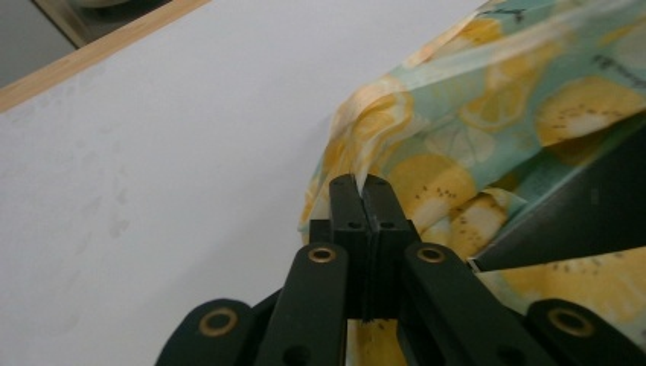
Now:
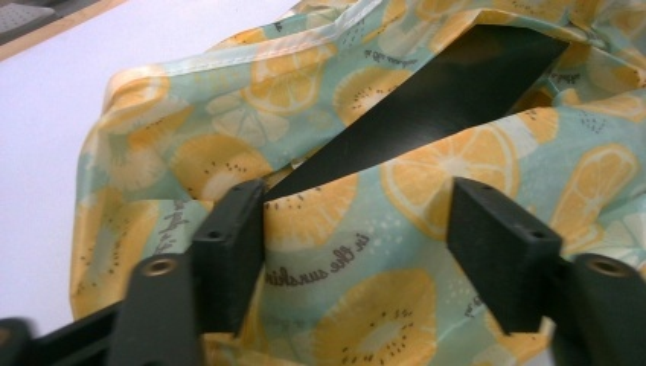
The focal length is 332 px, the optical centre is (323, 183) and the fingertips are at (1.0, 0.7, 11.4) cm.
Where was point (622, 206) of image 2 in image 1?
out of view
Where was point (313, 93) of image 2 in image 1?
[522, 106]
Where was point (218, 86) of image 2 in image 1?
[455, 98]
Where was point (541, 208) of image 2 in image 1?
out of view
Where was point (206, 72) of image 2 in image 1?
[443, 82]
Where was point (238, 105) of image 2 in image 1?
[451, 121]
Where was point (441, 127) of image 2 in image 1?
out of view
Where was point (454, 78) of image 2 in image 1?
out of view
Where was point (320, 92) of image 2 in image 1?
[529, 104]
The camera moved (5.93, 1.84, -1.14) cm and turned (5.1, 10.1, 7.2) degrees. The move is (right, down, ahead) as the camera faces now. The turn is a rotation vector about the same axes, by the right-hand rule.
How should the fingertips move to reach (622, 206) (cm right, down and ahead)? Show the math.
Match in image 1: out of view, so can't triangulate
Depth: about 13.5 cm
Right of the camera: about 12.3 cm
Down from the camera: about 1.0 cm
From the fingertips = (right, down, depth) - fingertips = (12.3, 1.0, 13.5) - (1.0, 0.7, 11.4) = (11.3, 0.3, 2.1) cm
Is that point where the fingertips would close? no
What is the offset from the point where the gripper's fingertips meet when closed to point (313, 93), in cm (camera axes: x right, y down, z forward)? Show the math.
Match in image 1: (522, 106)
Lens distortion: small
Corrected for the turn = (522, 106) rotated by (-5.1, -10.1, -7.2) degrees = (439, 123)
Shift in x = 439 - 313 = 126 px
Pixels from centre = 439 - 323 = 116 px
Depth = (focal length * move right - pixels from centre * move ahead) / shift = (332 * 5.93 - 116 * (-1.14)) / 126 = (1968.76 - (-132.24)) / 126 = 2101 / 126 = 16.7 cm
Right of the camera = (x - centre x) * depth / focal length = (313 - 323) * 16.7 / 332 = -0.5 cm
Down from the camera = (y - centre y) * depth / focal length = (93 - 183) * 16.7 / 332 = -4.5 cm
From the fingertips = (right, down, depth) - fingertips = (-0.5, -4.5, 16.7) - (1.0, 0.7, 11.4) = (-1.5, -5.2, 5.3) cm
Is that point where the fingertips would close? no
